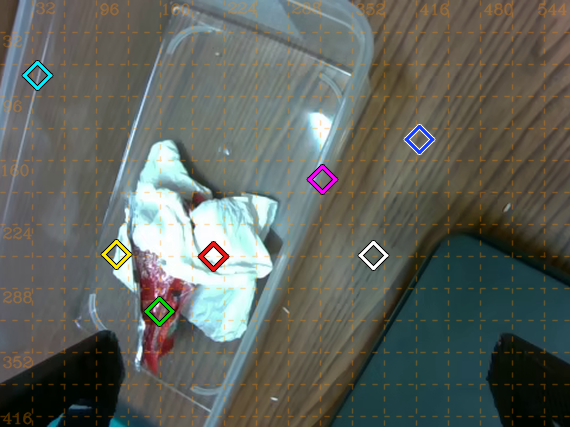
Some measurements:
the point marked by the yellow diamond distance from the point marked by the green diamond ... 0.071 m
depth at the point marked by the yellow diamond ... 0.324 m
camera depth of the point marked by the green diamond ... 0.287 m
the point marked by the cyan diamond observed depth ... 0.229 m
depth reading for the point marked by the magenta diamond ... 0.271 m
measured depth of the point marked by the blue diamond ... 0.248 m
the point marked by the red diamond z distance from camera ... 0.266 m
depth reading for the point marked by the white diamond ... 0.268 m
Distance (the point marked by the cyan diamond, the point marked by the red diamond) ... 0.150 m
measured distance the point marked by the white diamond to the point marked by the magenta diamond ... 0.064 m
